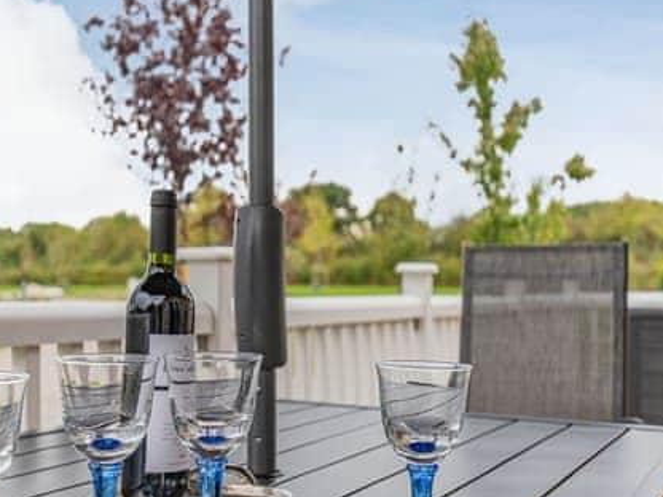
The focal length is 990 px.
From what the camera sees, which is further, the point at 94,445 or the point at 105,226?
the point at 105,226

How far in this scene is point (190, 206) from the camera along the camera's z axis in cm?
376

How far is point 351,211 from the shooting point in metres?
6.64

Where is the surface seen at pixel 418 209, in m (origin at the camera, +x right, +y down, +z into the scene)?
(0.55, -0.25, 6.40)

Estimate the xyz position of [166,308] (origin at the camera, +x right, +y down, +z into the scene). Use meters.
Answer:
(-0.17, 0.06, 1.01)

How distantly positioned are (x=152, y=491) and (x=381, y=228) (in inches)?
215

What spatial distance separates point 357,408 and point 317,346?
156 cm

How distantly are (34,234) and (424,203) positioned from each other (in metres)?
2.55

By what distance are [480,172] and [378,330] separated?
1.98m

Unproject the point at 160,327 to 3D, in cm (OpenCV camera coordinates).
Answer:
(-17, 8, 101)

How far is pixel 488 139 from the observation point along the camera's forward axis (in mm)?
5787

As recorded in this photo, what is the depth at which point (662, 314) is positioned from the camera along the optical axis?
4698 mm

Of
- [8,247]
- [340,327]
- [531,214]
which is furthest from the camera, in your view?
[531,214]

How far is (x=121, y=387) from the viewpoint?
864 millimetres

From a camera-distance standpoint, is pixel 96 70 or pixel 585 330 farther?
pixel 96 70

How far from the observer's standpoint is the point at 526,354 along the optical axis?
250cm

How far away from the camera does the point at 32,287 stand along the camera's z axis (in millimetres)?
4639

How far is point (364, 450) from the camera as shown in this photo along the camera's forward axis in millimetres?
1507

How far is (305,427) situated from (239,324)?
562 millimetres

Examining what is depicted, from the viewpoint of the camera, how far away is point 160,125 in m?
3.71

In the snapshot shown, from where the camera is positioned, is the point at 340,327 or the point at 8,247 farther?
the point at 8,247

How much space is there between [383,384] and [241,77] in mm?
2917

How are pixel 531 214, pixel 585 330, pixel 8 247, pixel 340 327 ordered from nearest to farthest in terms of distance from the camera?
pixel 585 330 < pixel 340 327 < pixel 8 247 < pixel 531 214
